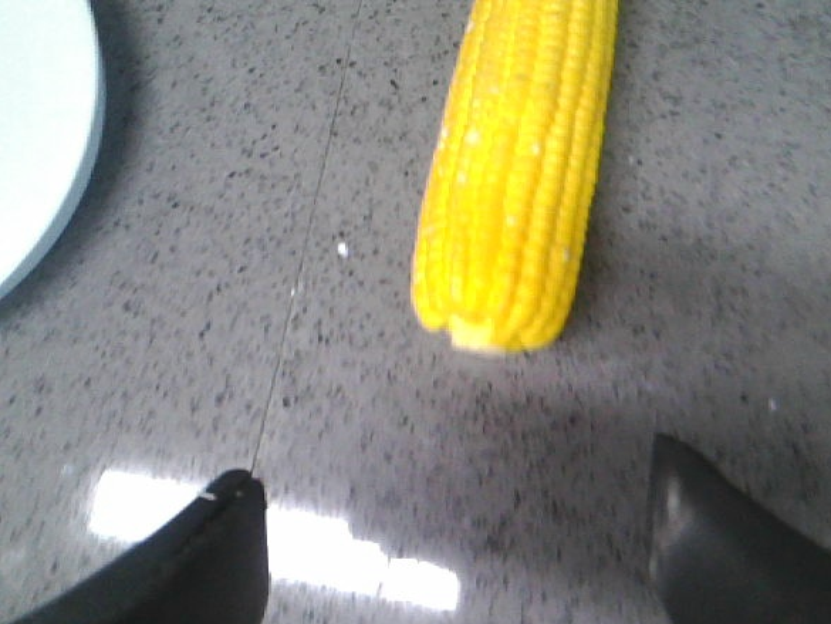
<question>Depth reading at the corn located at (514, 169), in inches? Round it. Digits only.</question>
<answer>8</answer>
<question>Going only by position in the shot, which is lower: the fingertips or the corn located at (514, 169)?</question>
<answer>the fingertips</answer>
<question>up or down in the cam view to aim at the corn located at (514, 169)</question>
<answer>up</answer>
